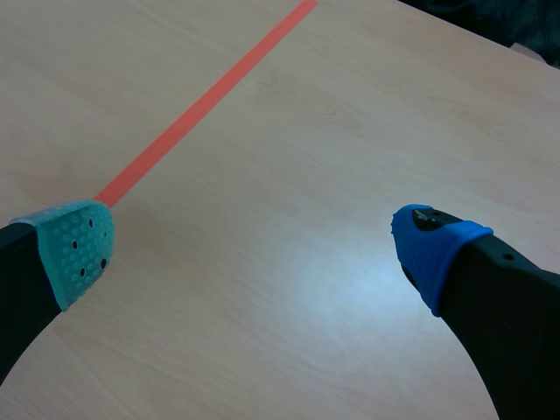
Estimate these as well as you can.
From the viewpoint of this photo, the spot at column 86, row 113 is 0.36m away.
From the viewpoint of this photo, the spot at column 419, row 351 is 0.29m away.
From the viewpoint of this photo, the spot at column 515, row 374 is 0.07m away.
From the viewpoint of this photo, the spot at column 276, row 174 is 0.36m away.
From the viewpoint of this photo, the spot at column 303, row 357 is 0.27m away.
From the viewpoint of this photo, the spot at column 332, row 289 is 0.30m away.
